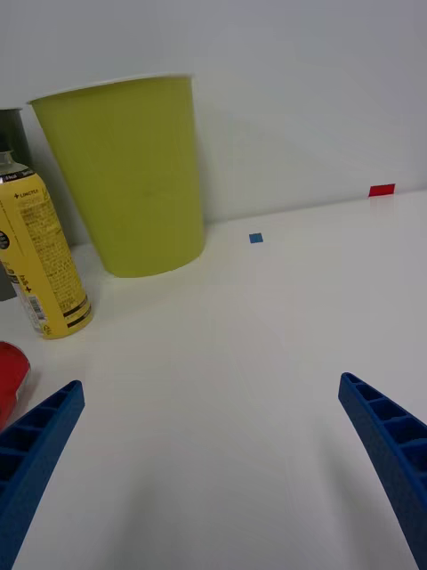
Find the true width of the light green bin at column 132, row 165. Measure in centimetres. around 16.3 cm
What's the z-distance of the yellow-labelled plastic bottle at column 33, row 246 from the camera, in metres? around 0.322 m
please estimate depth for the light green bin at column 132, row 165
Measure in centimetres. around 39.6 cm
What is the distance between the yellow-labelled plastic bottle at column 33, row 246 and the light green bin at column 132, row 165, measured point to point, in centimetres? around 14.6 cm
